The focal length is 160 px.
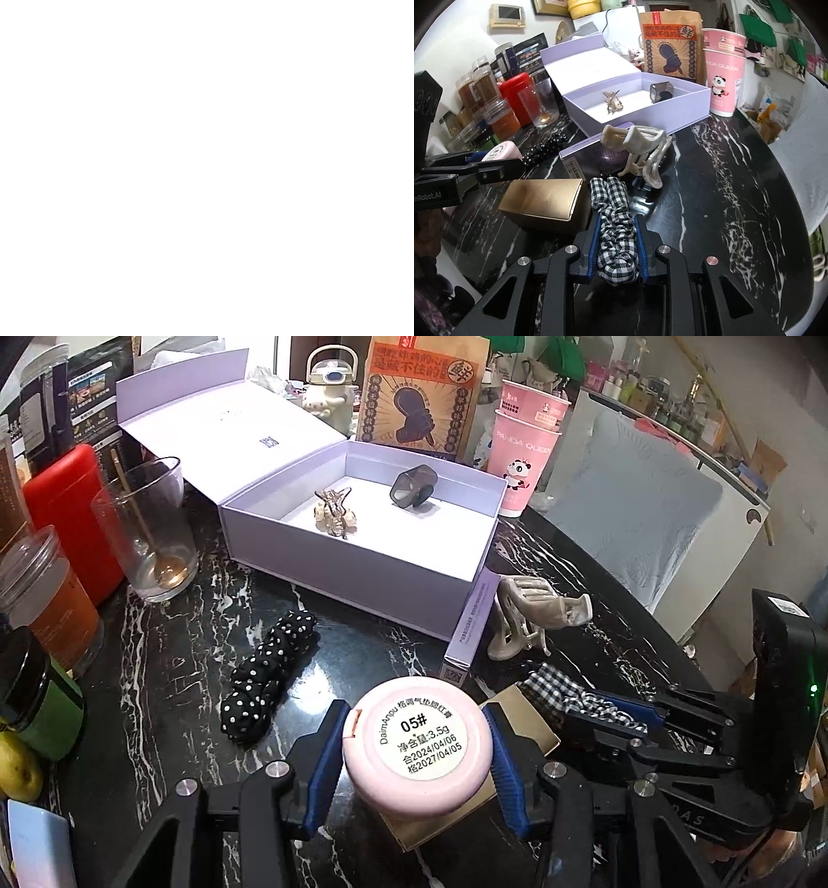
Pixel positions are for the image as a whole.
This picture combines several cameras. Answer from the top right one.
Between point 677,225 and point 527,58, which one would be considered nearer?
point 677,225

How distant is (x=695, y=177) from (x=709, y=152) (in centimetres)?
5.7

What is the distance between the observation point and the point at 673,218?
0.474 feet

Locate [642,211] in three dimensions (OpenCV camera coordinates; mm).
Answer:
(25, 35, 157)

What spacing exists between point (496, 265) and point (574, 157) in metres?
0.169

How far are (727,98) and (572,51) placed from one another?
0.484m

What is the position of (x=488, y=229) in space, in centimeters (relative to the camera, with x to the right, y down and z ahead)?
(-19.1, 7.9, 16.9)

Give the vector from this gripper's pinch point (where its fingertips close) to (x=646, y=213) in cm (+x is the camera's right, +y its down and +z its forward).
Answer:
(2.7, 0.0, 2.5)

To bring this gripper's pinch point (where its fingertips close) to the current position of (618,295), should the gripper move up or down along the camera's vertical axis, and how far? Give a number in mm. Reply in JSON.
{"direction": "down", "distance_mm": 61}

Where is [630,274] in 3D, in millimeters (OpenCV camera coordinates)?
(7, 58, 81)

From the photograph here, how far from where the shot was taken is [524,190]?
0.150 metres

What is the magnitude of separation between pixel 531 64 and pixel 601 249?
22.59 inches

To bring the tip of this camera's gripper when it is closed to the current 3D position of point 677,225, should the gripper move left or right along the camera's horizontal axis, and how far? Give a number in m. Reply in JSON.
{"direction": "right", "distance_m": 0.056}

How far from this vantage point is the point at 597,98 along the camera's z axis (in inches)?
14.25

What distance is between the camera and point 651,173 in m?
0.166

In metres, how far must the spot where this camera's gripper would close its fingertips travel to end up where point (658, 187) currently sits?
0.057

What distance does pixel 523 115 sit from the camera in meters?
0.374

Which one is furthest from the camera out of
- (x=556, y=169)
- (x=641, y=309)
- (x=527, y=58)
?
(x=527, y=58)

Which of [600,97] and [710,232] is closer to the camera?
[710,232]

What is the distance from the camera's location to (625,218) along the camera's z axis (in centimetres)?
11.2

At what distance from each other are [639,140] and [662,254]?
0.261 ft

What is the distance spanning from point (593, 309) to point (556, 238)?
82 millimetres

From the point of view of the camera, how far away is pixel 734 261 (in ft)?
0.325

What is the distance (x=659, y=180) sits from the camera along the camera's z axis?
171 millimetres

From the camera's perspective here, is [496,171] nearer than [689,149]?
Yes

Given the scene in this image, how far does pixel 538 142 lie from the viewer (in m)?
0.306

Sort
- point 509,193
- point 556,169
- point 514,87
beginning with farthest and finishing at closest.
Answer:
point 514,87
point 556,169
point 509,193
